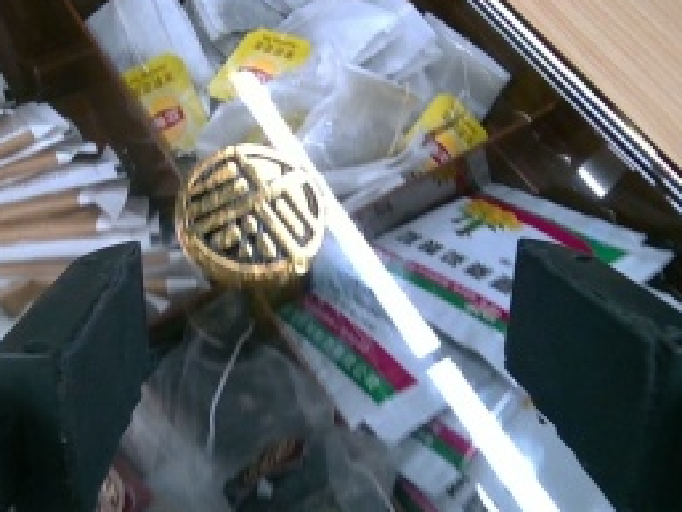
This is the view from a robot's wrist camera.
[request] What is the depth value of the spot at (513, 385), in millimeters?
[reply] Close to 157 mm.
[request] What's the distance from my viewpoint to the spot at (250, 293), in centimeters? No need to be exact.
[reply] The spot at (250, 293) sits about 15 cm away.
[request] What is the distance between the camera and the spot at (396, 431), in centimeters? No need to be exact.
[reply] I'd say 14 cm.
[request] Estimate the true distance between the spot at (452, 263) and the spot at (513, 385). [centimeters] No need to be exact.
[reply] Around 4 cm.
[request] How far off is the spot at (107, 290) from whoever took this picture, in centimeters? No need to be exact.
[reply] It's roughly 8 cm from the lens.
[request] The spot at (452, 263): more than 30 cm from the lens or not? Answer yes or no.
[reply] No
